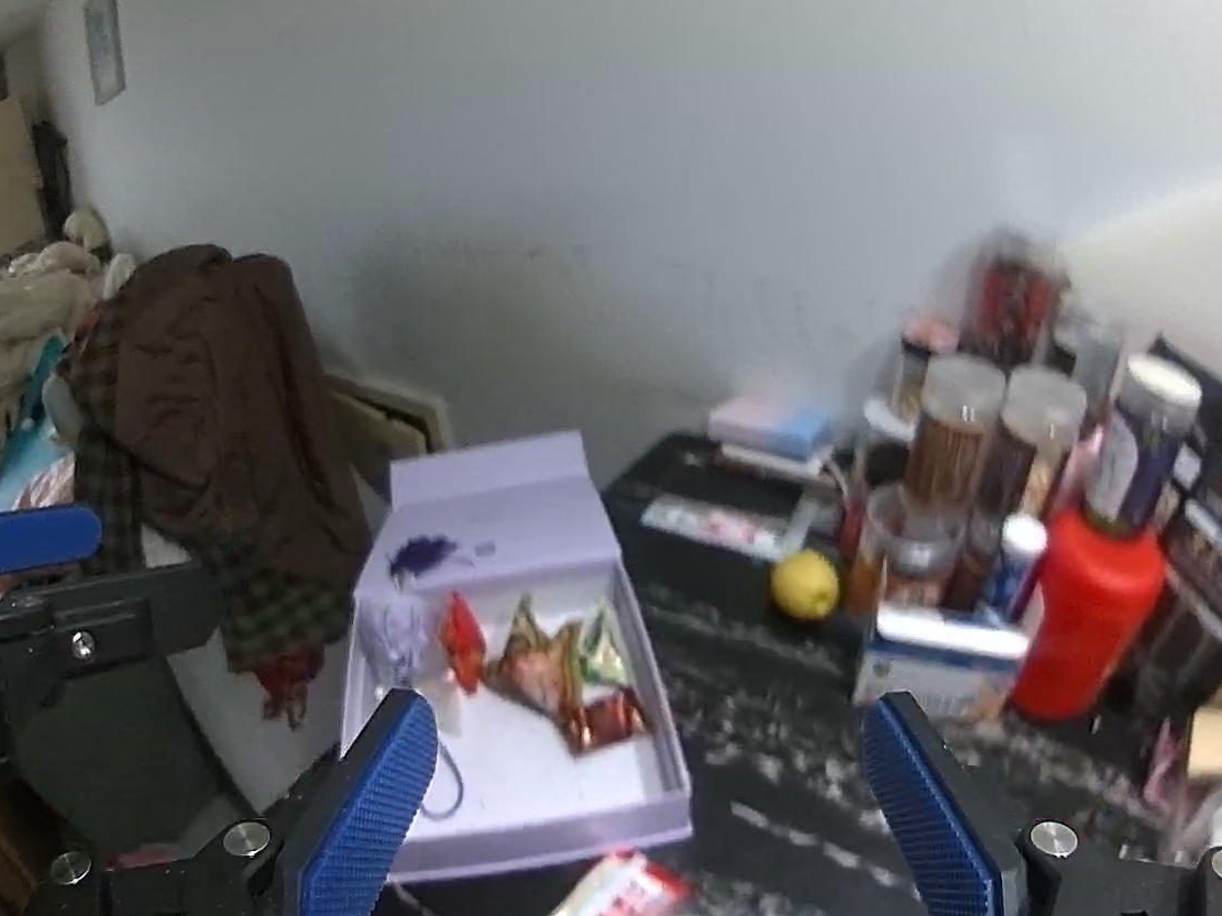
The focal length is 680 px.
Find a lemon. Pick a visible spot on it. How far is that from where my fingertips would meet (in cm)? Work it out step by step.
Where the fingertips would meet: pixel (658, 700), depth ≈ 12.9 cm
Lemon: pixel (802, 584), depth ≈ 52.6 cm
Ahead = object depth − fingertip depth = 52.6 − 12.9 = 39.7 cm
Right of the fingertips ≈ 11.7 cm
Down from the fingertips ≈ 2.0 cm
Distance = √(ahead² + right² + down²) = √(39.7² + 11.7² + 2.0²) = 41.4 cm
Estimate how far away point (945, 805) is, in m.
0.082
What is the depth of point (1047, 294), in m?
0.458
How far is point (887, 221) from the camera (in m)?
0.542
